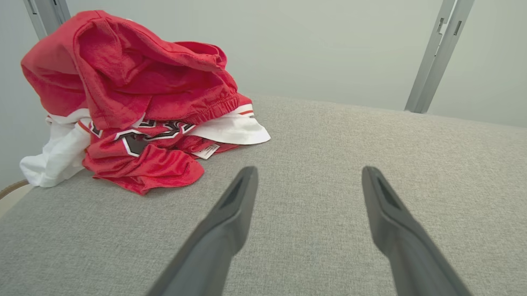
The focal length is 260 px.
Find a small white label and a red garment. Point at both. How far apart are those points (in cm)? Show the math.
Small white label: at (205, 153), depth ≈ 31.4 cm
Red garment: at (102, 67), depth ≈ 21.5 cm
Difference in the image plane ≈ 8.7 cm
Depth difference = 31.4 − 21.5 = 9.9 cm
Distance = √(difference in the image plane² + depth difference²) = √(8.7² + 9.9²) = 13.2 cm
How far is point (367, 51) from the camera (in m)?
0.709
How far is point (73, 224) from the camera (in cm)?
23.6
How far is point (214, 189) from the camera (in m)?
0.277
